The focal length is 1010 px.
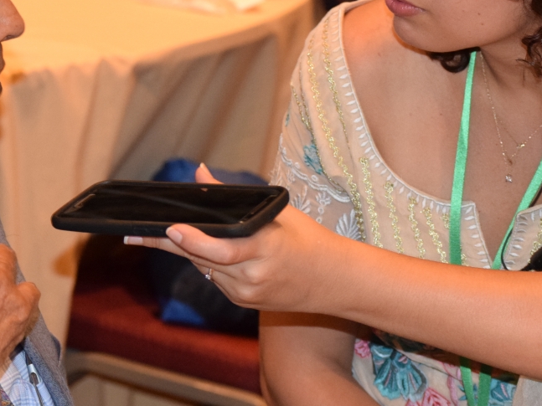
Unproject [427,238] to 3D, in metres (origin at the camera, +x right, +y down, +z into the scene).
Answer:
(0.23, 0.05, 1.53)

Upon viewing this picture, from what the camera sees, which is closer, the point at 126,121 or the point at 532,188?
the point at 532,188

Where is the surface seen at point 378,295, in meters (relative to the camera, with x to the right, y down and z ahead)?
(0.12, 0.11, 1.19)

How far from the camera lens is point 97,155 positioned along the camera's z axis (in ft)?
7.10

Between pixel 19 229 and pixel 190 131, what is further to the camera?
pixel 190 131

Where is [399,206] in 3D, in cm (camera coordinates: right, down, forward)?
(19, 0, 152)

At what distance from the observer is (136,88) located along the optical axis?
221cm

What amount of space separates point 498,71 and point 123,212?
715 mm

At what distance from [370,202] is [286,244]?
45cm

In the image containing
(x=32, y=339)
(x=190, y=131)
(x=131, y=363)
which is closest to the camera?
(x=32, y=339)

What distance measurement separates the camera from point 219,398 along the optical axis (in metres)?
1.90

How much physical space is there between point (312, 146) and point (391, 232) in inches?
6.9

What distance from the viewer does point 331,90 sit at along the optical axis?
1.52 metres

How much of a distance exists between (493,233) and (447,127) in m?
0.17

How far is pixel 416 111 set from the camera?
1.53m

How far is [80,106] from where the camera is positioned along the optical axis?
2076 mm

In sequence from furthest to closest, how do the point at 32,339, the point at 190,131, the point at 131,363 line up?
1. the point at 190,131
2. the point at 131,363
3. the point at 32,339

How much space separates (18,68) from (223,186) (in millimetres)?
1004

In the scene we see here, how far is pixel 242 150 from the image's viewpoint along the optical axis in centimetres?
277

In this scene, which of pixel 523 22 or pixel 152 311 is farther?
pixel 152 311

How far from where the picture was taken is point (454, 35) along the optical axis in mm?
1354

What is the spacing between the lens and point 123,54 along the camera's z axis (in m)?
2.13

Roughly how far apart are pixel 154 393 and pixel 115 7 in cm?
98
